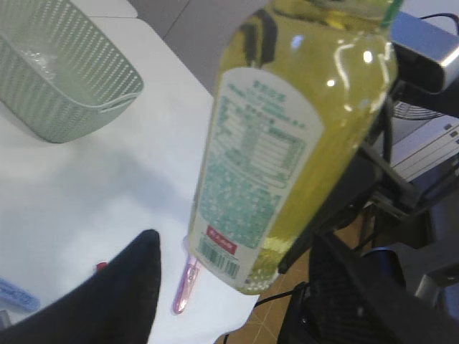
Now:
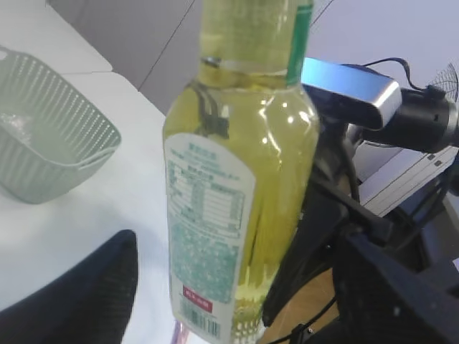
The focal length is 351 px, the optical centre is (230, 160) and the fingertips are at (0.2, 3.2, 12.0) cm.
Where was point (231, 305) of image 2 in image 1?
[256, 251]
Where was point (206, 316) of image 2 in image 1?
[227, 257]
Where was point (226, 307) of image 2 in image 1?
[250, 251]
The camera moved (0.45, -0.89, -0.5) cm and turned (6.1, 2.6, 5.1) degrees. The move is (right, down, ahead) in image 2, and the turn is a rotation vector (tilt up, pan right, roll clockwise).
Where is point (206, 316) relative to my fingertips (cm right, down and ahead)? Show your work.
Same point in image 1: (227, 257)
Lens distortion: small, but the point shifts too little to triangulate reliably
Depth: about 19.1 cm
Right of the camera = (x - centre x) * depth / focal length = (206 - 230) * 19.1 / 351 = -1.3 cm
Down from the camera = (y - centre y) * depth / focal length = (316 - 160) * 19.1 / 351 = 8.5 cm
From the fingertips = (right, down, depth) - fingertips = (-1.3, 8.5, 19.1) - (0.2, 3.2, 12.0) = (-1.5, 5.3, 7.1) cm
Would the fingertips close on that exact spot? no
